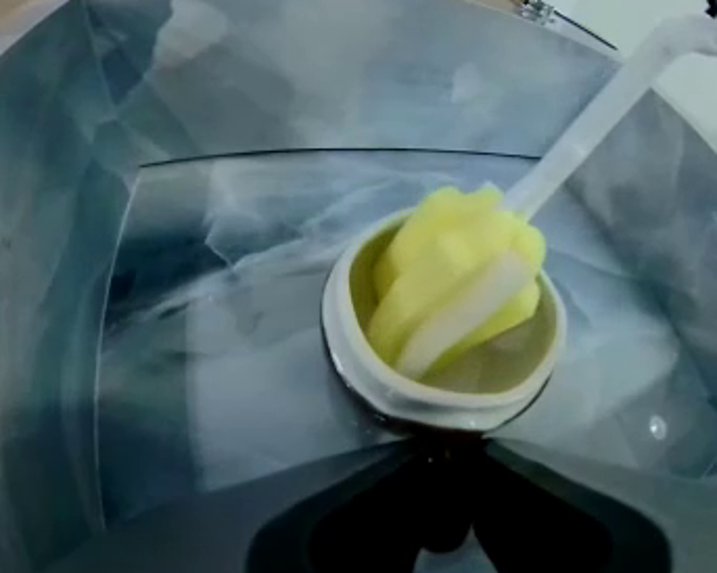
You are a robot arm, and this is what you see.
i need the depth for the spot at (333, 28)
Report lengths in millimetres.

The spot at (333, 28) sits about 169 millimetres away.

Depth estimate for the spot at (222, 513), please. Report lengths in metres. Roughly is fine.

It's roughly 0.14 metres from the lens.

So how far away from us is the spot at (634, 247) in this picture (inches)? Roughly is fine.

The spot at (634, 247) sits about 8 inches away.

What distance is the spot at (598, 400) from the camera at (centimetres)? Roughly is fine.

Looks like 15 centimetres.

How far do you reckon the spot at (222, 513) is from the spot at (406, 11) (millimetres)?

Just about 297 millimetres.

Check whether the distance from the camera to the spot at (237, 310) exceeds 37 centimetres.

Nope

